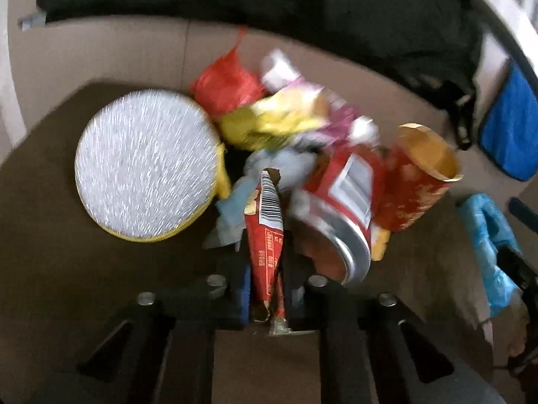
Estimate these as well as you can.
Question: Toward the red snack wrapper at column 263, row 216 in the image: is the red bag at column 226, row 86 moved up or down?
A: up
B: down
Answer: B

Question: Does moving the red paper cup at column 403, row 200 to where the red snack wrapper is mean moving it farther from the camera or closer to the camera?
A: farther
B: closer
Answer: B

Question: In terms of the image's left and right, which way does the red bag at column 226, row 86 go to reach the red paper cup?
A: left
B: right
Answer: B

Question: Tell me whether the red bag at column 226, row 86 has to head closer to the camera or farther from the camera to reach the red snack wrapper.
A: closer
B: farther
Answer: A

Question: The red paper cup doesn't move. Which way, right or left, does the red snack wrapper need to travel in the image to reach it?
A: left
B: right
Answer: B

